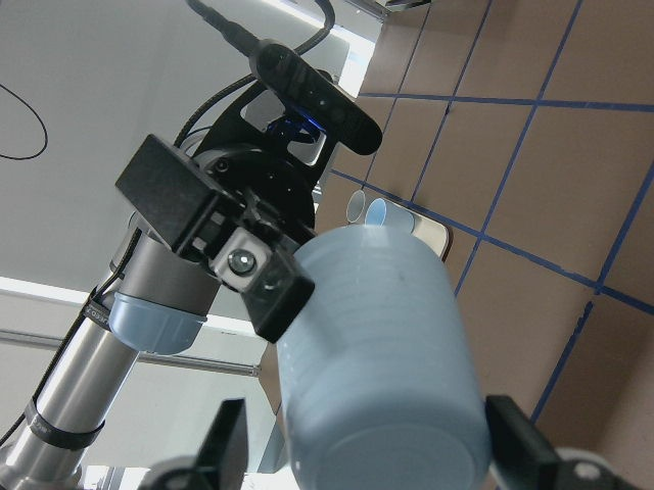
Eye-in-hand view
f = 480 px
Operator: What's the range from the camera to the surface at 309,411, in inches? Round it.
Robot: About 5in from the camera.
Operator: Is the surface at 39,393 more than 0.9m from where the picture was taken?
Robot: No.
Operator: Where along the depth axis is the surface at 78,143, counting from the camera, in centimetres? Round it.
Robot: I'd estimate 206cm.
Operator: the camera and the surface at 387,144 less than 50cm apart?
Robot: No.
